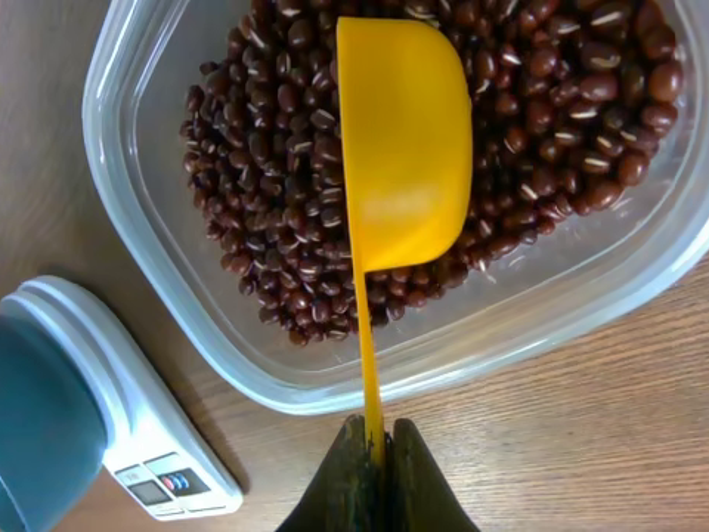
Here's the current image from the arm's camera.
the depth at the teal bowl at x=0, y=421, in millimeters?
283mm.
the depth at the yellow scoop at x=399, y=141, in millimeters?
104mm.
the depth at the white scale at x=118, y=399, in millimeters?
336mm.
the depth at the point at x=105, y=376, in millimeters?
331mm.
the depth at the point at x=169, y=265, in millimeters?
158mm.
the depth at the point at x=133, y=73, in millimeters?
133mm.
